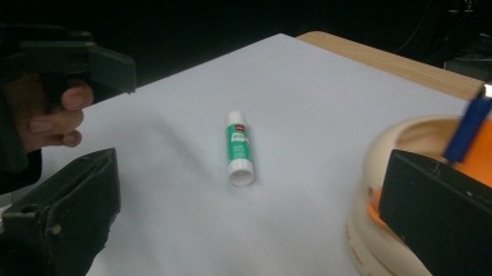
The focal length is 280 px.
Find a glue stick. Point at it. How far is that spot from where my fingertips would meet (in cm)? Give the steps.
Where the fingertips would meet: pixel (242, 161), depth ≈ 11.2 cm
Glue stick: pixel (240, 160), depth ≈ 27.3 cm
Ahead = object depth - fingertip depth = 27.3 - 11.2 = 16.1 cm
Right of the fingertips ≈ 1.1 cm
Down from the fingertips ≈ 0.8 cm
Distance = √(ahead² + right² + down²) = √(16.1² + 1.1² + 0.8²) = 16.2 cm
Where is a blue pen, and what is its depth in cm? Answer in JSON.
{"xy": [479, 106], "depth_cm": 15.9}
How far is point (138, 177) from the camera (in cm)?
30.6
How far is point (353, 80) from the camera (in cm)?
39.8
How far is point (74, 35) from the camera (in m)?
0.202
